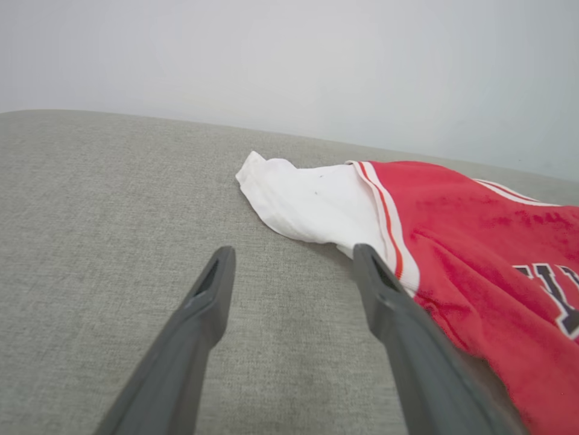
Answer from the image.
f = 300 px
When you look at this photo, can you tell me which of the two, the spot at 329,408 or the pale wall at 298,60, is positioned farther away from the camera that took it?
the pale wall at 298,60
Who is nearer to the camera, the spot at 26,320 or the spot at 328,191?
the spot at 26,320
Who's farther from the camera here, the spot at 471,293 or the spot at 549,188?
the spot at 549,188
Report the depth value at the spot at 175,183.
24.7 cm
From this vantage point, how far off is the spot at 303,400?
13.8 cm
distance the spot at 26,320 and the pale wall at 298,60
41.4 cm
